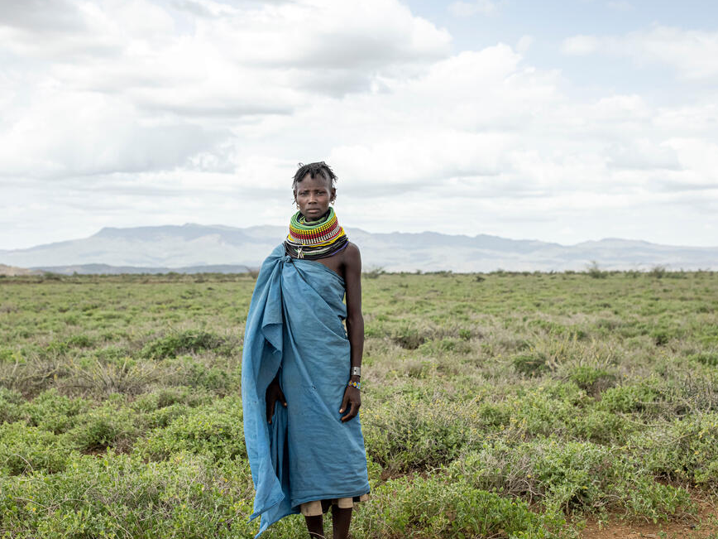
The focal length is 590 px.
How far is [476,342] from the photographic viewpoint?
11.7m

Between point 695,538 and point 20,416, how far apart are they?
6.83 m

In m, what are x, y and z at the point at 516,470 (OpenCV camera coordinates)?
(1.27, 1.64, 4.89)

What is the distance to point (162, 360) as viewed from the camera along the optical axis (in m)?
10.0

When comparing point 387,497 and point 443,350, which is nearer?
point 387,497

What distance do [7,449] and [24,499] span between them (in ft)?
4.30

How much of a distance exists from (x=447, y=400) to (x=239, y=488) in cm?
318

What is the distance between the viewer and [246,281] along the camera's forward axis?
151ft

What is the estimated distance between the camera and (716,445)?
553 centimetres

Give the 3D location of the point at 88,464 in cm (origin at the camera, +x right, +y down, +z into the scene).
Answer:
(-220, 158, 461)

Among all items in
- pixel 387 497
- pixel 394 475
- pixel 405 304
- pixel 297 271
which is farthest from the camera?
pixel 405 304

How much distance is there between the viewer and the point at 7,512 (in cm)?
390

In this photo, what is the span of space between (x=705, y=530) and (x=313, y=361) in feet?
10.6

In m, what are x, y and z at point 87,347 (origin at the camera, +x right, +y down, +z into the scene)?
(-5.65, 1.62, 11.84)

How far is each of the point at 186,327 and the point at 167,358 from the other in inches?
125

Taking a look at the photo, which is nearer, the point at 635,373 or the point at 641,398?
the point at 641,398

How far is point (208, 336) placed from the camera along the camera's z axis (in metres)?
11.5

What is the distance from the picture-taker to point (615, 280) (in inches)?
1478

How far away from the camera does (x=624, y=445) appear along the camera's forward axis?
5.89m

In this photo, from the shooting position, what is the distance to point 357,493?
3.52 metres

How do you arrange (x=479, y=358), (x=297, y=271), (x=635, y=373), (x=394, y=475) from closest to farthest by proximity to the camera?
1. (x=297, y=271)
2. (x=394, y=475)
3. (x=635, y=373)
4. (x=479, y=358)

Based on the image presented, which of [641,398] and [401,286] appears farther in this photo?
[401,286]

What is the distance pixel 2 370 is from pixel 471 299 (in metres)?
19.4
